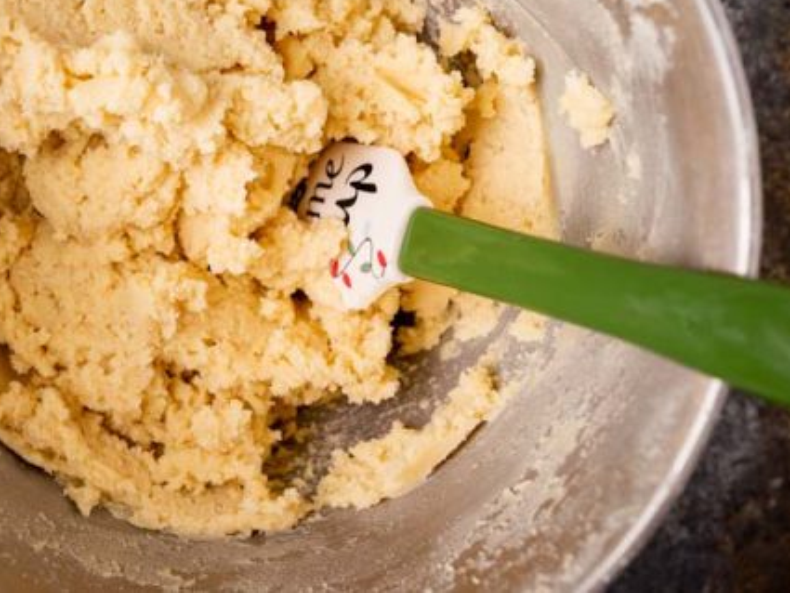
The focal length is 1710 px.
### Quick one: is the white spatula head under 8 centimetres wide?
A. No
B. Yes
B

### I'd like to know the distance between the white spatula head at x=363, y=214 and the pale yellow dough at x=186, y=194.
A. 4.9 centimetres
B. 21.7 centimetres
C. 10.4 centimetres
A

